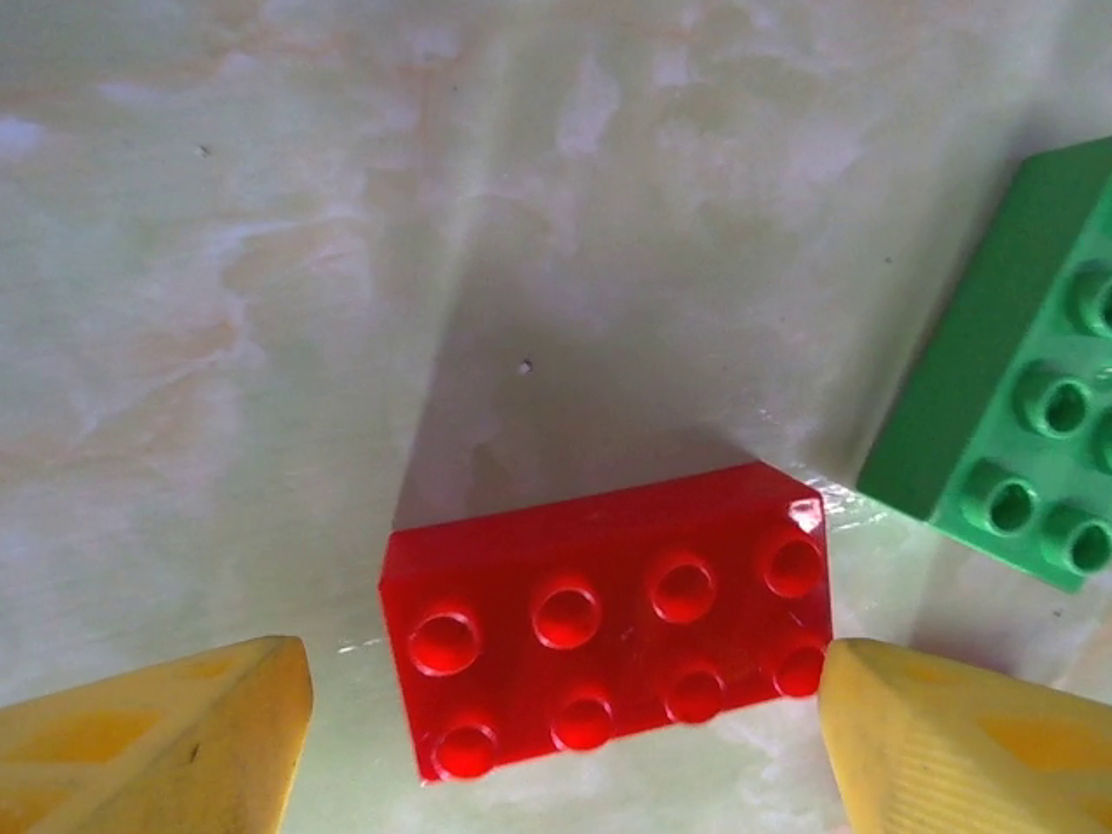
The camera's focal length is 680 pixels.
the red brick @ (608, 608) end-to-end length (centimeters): 6
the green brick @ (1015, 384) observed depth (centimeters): 10
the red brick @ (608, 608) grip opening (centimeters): 3
